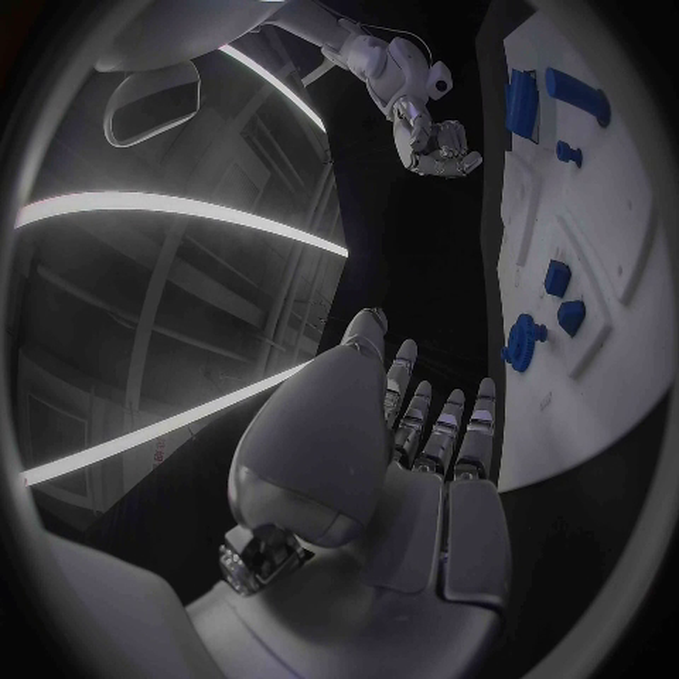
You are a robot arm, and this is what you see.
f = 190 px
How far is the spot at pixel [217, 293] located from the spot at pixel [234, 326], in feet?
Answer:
1.3 feet.
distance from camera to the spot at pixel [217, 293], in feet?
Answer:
6.1 feet.
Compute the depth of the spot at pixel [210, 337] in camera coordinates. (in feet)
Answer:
6.4 feet.
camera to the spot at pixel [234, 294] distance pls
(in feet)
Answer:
6.6 feet.
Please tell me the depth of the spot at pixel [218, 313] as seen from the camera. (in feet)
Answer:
6.5 feet.
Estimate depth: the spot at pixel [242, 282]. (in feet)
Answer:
7.0 feet.
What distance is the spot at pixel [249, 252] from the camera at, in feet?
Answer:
6.9 feet.
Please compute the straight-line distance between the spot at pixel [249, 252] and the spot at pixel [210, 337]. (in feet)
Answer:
3.1 feet.
